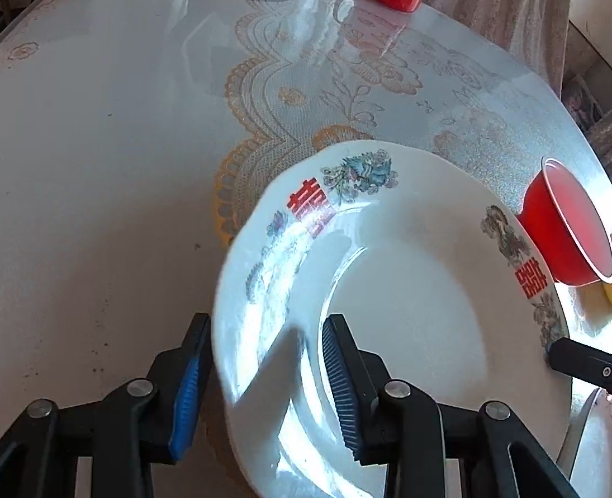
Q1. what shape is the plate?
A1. It's round with a slightly wavy rim.

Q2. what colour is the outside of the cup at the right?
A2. red

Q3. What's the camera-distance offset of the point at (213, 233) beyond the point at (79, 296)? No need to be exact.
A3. 3 centimetres

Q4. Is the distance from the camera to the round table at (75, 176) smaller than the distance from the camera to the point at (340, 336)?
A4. no

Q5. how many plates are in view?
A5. just one

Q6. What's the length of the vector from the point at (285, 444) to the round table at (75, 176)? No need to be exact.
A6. 15 centimetres

